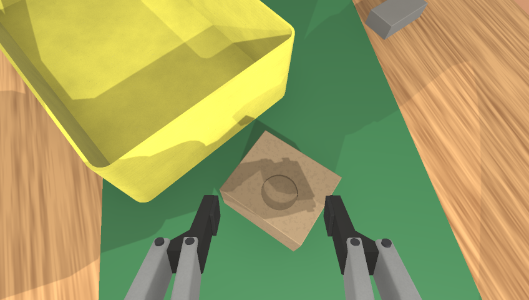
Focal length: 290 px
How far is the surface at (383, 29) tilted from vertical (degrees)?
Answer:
0
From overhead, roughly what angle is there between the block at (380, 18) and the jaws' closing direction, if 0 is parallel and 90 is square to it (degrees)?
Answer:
38
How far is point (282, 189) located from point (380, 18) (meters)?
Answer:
0.22
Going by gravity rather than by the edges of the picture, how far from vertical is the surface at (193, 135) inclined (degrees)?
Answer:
0
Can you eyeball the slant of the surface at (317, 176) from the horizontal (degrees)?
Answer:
0
